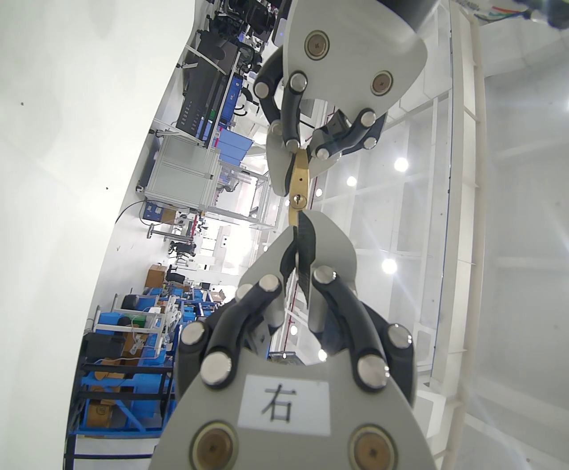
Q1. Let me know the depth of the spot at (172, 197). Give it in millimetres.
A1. Looks like 2536 millimetres.

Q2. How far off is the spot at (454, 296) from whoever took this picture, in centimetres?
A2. It's 281.0 centimetres away.

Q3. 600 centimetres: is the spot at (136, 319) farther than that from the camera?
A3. no

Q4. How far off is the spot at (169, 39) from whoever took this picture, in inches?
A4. About 13.3 inches.

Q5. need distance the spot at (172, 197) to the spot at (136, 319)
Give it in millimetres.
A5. Estimated: 1756 millimetres.

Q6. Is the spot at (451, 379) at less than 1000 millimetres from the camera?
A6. no

